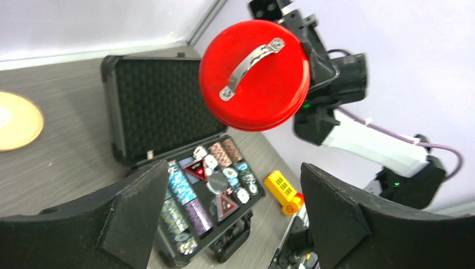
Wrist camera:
Would the gripper still be short of the lid at <254, 67> after advancing 8 centimetres in the direction it points? Yes or no?
=> Yes.
Is the fingertip distance to the silver handle at <269, 49> shorter than 20 centimetres? Yes or no?
=> Yes.
right of the claw: the lid at <254, 67>? Yes or no?
=> Yes.
